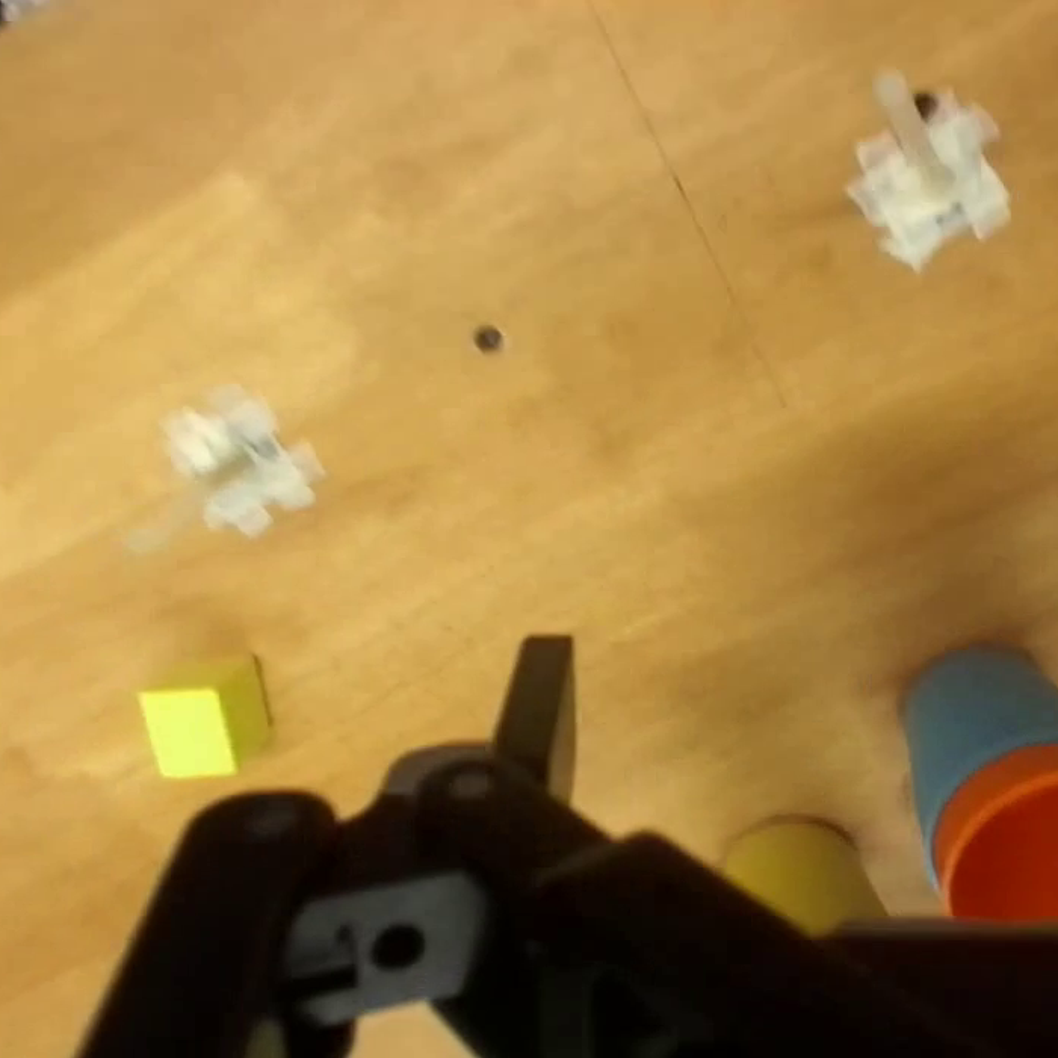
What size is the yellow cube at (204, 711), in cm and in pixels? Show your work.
True span ≈ 4.0 cm
Endpoints: (195, 666), (217, 774)
Apparent span = √((217 − 195)² + (774 − 666)²) = 110 px
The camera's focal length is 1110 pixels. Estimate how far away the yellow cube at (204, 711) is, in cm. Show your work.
Distance from the camera = focal length × true span ÷ apparent span = 1110 × 4.0 ÷ 110 = 40.4 cm
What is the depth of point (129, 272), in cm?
36.5
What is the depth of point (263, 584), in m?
0.409
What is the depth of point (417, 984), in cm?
11.6
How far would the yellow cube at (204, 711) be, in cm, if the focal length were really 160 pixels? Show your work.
Distance from the camera = focal length × true span ÷ apparent span = 160 × 4.0 ÷ 110 = 5.8 cm
